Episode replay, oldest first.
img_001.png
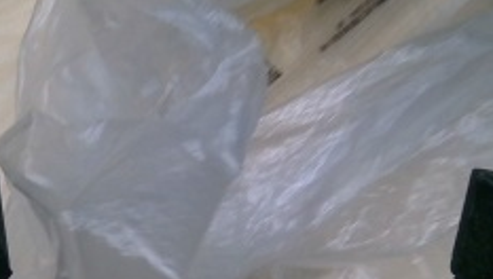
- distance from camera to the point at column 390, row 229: 20.4 centimeters
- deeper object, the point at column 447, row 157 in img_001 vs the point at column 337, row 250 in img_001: the point at column 447, row 157 in img_001
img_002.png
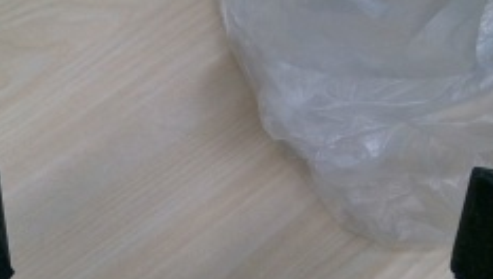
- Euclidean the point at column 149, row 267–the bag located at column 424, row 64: 16.8 centimeters
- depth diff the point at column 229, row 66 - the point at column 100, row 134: 3.1 centimeters
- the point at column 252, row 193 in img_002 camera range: 19.5 centimeters
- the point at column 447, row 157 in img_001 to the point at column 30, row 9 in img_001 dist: 21.2 centimeters
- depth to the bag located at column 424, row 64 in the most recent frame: 24.2 centimeters
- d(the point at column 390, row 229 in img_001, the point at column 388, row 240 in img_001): 0.5 centimeters
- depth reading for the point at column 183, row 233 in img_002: 18.0 centimeters
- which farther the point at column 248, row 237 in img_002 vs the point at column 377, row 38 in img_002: the point at column 377, row 38 in img_002
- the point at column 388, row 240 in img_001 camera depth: 20.3 centimeters
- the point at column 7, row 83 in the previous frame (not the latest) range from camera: 20.3 centimeters
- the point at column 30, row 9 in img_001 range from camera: 22.1 centimeters
